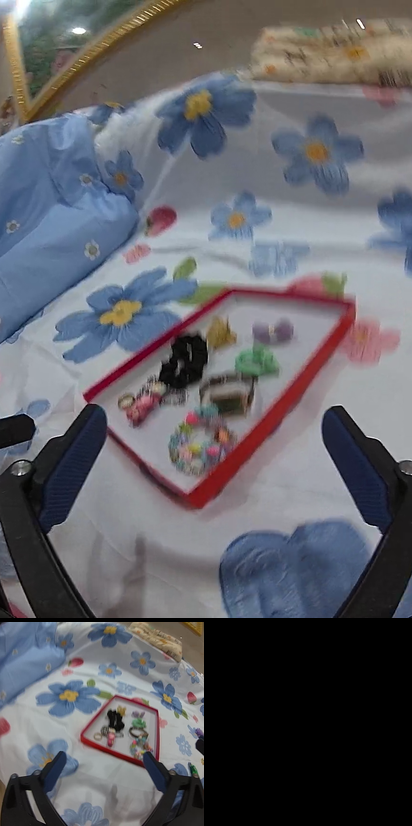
estimated depth of the red tray at (157, 735) (cm): 28.2
depth to the point at (177, 691) (cm): 53.8
lens-to-point at (135, 765) distance (cm): 20.3
deeper of the point at (165, 692) and the point at (135, 704): point at (165, 692)
the point at (93, 663) range from camera (cm): 54.8
range to the point at (91, 711) (cm): 34.1
the point at (166, 701) camera distance (cm): 48.8
